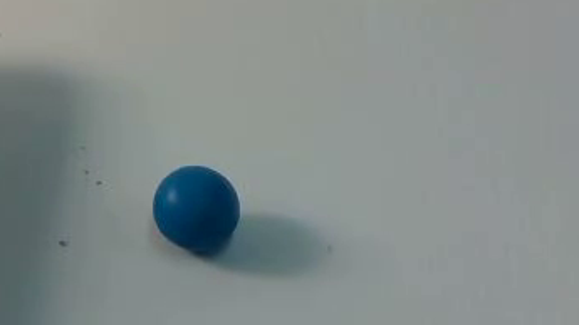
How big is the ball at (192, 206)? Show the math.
Real size ≈ 4.3 cm
Edges: (156, 188), (236, 228)
Size in pixels = √((236 − 156)² + (228 − 188)²) = 89 px
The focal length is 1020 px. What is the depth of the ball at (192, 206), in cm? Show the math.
Distance = focal length × real size / size in pixels = 1020 × 4.3 / 89 = 49.3 cm
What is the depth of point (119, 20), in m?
0.644
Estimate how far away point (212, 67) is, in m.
0.608
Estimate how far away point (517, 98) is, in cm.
58.0
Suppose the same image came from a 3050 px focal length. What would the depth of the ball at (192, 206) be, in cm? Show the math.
Distance = focal length × real size / size in pixels = 3050 × 4.3 / 89 = 147.4 cm
